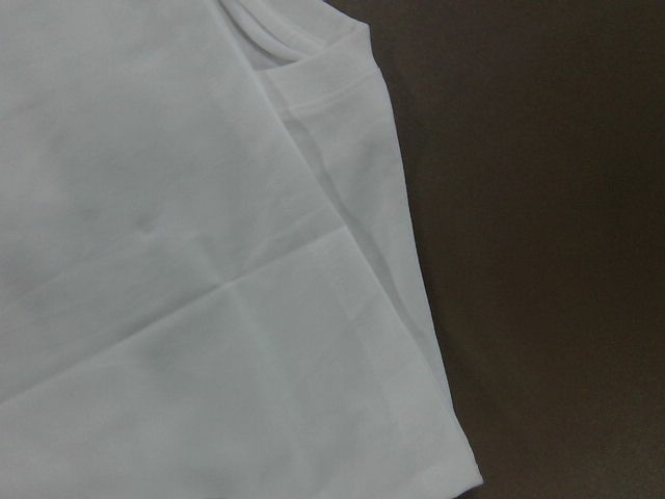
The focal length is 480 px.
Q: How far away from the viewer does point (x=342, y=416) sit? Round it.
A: Roughly 22 cm.
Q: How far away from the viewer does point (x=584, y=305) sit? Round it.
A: Roughly 22 cm.
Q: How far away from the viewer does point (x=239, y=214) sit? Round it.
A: Roughly 23 cm.
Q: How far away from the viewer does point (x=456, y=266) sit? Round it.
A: Roughly 22 cm.
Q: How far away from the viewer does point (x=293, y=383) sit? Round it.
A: Roughly 22 cm.
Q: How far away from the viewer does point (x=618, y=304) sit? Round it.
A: Roughly 22 cm.
